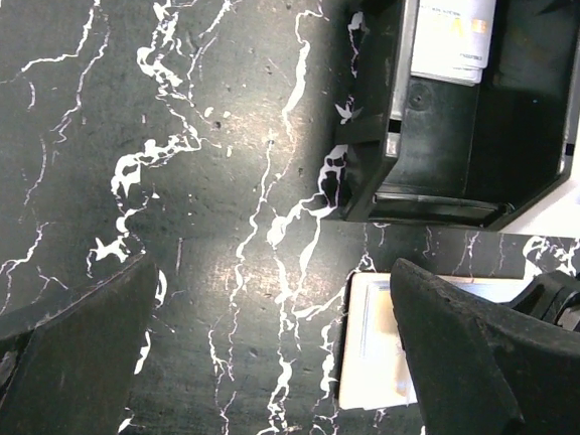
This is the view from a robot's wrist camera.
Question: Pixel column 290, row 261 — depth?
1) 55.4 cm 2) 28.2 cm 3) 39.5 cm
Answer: 2

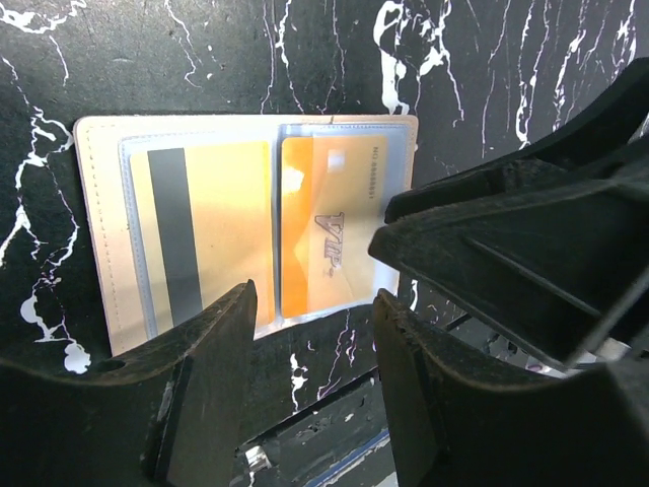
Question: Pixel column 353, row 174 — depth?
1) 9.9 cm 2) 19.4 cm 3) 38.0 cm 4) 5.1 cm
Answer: 2

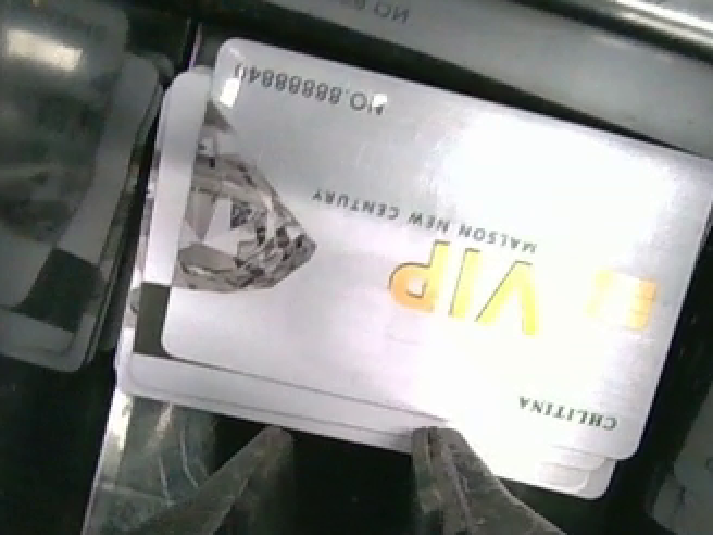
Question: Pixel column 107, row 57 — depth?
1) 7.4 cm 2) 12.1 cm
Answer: 2

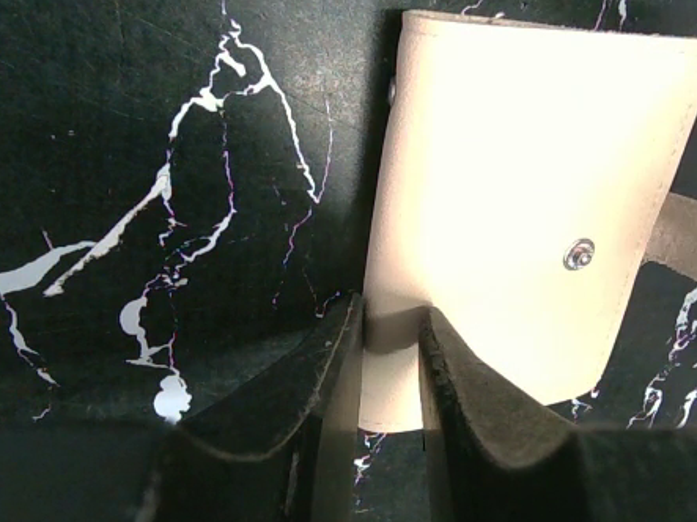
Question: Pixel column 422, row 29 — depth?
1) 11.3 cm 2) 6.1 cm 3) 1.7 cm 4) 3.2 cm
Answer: 1

